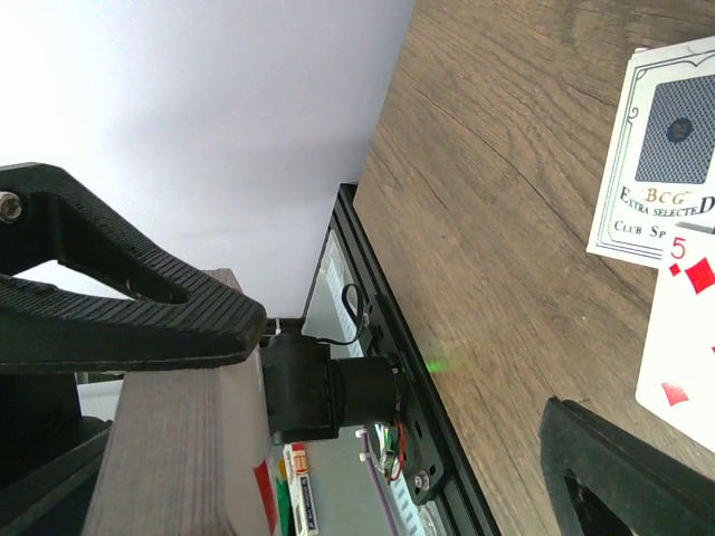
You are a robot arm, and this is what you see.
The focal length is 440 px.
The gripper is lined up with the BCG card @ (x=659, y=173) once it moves 12.3 cm to the right and 3.1 cm up.
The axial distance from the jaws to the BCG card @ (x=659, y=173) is 10.8 cm.
